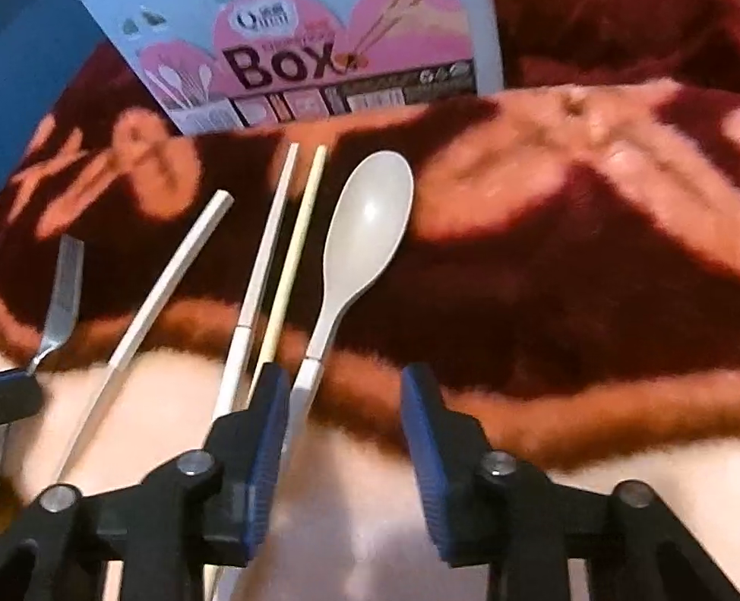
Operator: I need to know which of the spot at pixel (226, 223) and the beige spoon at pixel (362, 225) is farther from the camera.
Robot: the spot at pixel (226, 223)
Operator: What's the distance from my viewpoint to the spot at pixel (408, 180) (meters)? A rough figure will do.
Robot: roughly 0.16 meters
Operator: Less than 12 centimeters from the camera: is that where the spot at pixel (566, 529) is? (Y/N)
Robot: Y
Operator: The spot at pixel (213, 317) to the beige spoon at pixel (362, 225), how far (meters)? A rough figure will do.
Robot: roughly 0.07 meters
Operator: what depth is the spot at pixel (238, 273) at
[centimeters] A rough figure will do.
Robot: roughly 18 centimeters
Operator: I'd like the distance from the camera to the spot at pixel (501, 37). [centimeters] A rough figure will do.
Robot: roughly 22 centimeters
